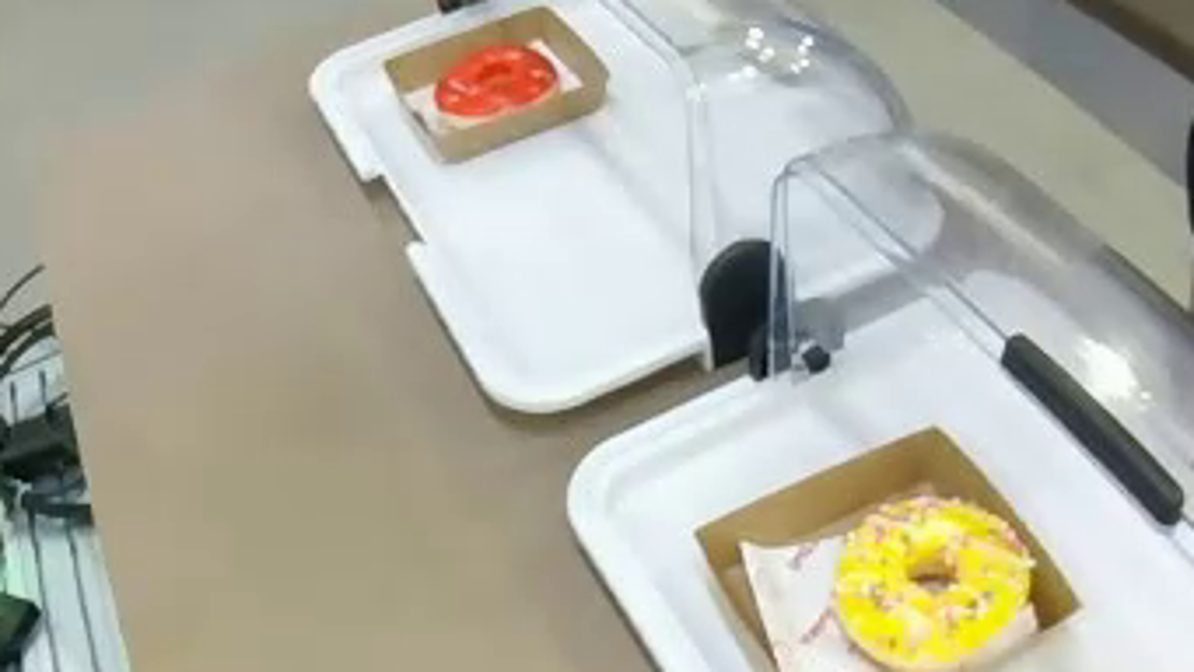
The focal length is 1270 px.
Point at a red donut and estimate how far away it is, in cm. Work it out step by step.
Location: (502, 78)
Opposite edges: (434, 98), (552, 63)
Span in the image = √((552 − 434)² + (98 − 63)²) = 123 px
True span ≈ 9.2 cm
Distance from the camera = focal length × true span ÷ span in the image = 1270 × 9.2 ÷ 123 = 95.0 cm
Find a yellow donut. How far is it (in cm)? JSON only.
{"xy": [929, 582], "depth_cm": 56.8}
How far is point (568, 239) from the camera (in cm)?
81.6
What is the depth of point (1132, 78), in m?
2.251
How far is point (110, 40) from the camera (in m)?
3.169
